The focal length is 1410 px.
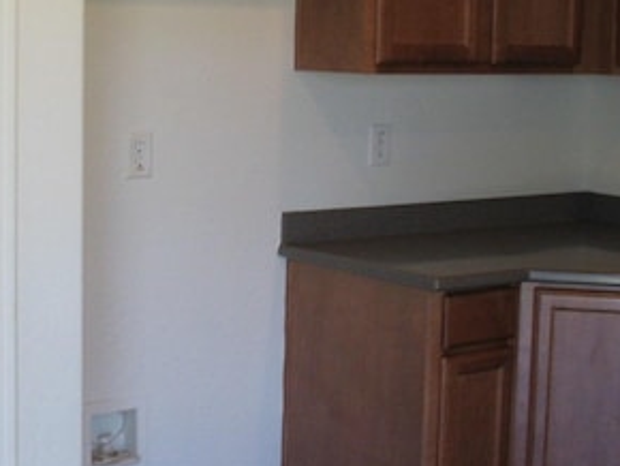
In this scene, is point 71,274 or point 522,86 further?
point 522,86

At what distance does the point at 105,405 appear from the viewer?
137 inches

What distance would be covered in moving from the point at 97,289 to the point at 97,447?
0.41 m

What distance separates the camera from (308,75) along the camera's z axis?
370cm

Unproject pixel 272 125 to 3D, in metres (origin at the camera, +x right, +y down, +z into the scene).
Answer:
(-0.10, -0.28, 3.66)

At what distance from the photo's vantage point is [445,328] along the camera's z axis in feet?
10.9

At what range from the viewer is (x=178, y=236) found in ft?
11.6

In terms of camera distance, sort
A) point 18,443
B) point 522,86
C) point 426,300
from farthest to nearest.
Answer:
point 522,86 > point 426,300 > point 18,443

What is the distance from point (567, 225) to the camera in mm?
4196

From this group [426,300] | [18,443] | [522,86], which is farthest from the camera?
[522,86]

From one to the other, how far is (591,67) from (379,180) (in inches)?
25.4

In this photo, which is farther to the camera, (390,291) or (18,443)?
(390,291)

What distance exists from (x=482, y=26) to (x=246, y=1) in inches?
23.5

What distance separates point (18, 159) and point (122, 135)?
78 cm

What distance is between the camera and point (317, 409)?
3677 mm

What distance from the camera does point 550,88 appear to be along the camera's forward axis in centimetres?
421

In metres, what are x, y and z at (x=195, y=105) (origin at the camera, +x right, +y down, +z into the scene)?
(-0.29, -0.32, 3.52)

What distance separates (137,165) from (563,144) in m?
1.45

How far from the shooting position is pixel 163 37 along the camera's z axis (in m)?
3.43

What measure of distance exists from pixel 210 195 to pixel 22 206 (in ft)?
3.20

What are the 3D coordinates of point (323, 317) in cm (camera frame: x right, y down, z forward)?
(3, 21, 362)

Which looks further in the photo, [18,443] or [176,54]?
[176,54]

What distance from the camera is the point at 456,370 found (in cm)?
337
